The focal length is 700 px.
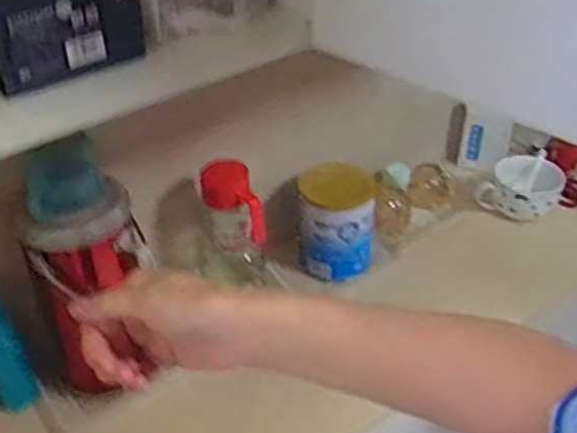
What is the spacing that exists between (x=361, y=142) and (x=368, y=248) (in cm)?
44.3

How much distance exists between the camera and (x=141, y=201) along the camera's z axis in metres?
1.084

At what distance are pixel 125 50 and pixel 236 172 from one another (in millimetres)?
400

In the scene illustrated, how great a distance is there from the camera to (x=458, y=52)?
1.774ft

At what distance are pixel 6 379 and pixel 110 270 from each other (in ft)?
0.783

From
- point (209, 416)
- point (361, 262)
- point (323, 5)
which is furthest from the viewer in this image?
point (361, 262)

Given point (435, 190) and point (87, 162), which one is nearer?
point (87, 162)

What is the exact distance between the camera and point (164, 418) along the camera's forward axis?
3.237 ft

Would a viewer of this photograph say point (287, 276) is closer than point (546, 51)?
No

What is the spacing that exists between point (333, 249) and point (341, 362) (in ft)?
2.300

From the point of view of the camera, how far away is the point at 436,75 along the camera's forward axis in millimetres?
592

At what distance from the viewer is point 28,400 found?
3.223ft

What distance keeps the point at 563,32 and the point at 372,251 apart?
30.84 inches

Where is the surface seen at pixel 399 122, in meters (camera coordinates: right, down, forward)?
(0.225, -0.191, 1.455)

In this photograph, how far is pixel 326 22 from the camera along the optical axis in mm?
668

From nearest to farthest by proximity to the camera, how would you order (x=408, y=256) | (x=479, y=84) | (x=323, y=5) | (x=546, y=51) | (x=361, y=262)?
1. (x=546, y=51)
2. (x=479, y=84)
3. (x=323, y=5)
4. (x=361, y=262)
5. (x=408, y=256)

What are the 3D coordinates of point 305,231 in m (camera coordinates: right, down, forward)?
(0.028, 0.024, 1.147)

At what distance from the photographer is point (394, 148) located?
1.532 m

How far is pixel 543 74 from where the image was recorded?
495 millimetres

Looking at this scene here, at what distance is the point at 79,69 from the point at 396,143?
993 mm

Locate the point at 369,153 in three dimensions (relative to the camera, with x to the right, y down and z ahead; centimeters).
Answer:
(18.0, -14.1, 159.2)

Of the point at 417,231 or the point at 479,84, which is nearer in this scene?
the point at 479,84

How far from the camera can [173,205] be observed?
3.555 ft
